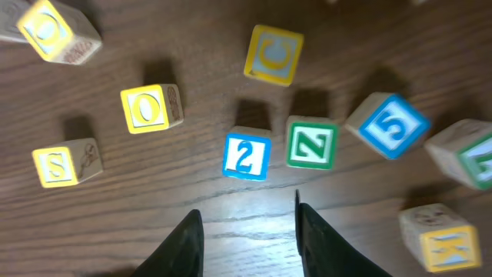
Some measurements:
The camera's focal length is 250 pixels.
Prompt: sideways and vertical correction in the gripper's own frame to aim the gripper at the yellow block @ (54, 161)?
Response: left by 14.0 cm, down by 2.1 cm

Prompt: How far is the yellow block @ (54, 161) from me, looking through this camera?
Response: 18.2 cm

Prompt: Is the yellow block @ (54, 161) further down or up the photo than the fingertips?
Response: up

